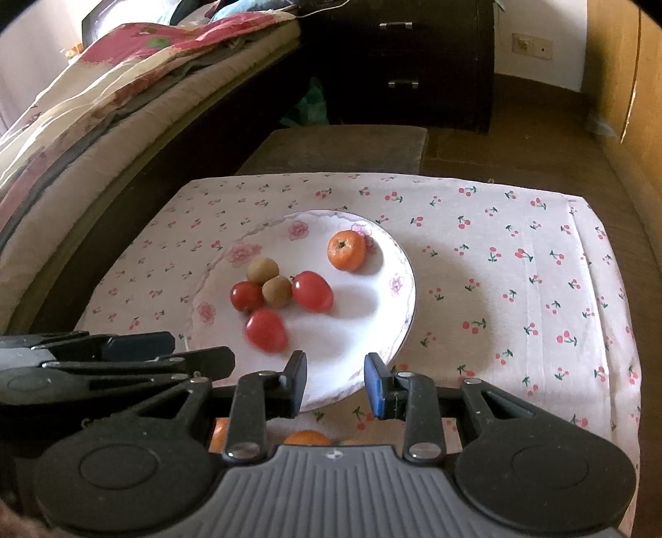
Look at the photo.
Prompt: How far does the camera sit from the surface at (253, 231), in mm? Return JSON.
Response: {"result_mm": 286}

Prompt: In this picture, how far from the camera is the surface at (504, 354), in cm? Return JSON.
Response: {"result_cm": 20.1}

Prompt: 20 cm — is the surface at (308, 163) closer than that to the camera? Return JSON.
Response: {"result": false}

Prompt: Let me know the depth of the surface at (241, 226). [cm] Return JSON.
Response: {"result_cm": 35.0}

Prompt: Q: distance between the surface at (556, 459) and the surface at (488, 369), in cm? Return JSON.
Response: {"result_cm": 16.9}

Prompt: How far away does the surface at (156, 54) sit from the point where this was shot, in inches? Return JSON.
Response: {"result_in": 14.5}

